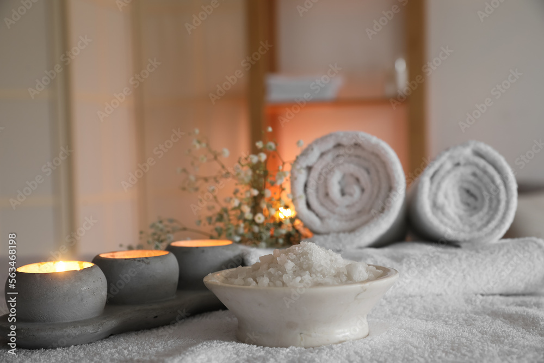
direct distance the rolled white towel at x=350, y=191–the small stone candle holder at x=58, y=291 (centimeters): 31.1
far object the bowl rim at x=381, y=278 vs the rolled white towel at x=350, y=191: rolled white towel
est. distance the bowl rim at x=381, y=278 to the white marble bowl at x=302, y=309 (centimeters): 5.7
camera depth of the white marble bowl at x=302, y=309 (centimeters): 48.9
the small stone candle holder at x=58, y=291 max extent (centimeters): 6.7
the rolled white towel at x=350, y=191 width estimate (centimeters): 10.6
